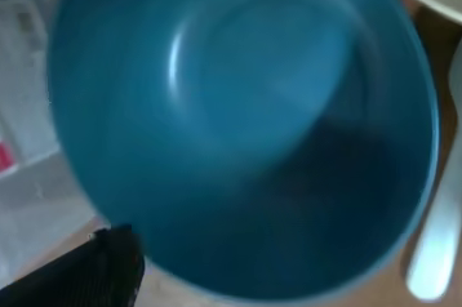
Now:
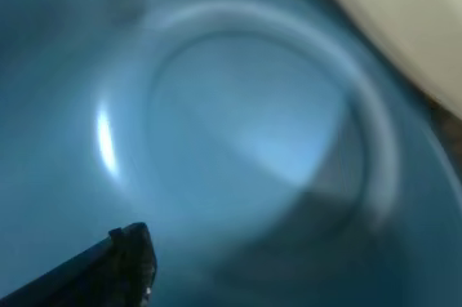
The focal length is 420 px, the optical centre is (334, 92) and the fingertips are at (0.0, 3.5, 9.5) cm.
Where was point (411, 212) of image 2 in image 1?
[397, 131]
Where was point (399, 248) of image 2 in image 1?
[387, 162]
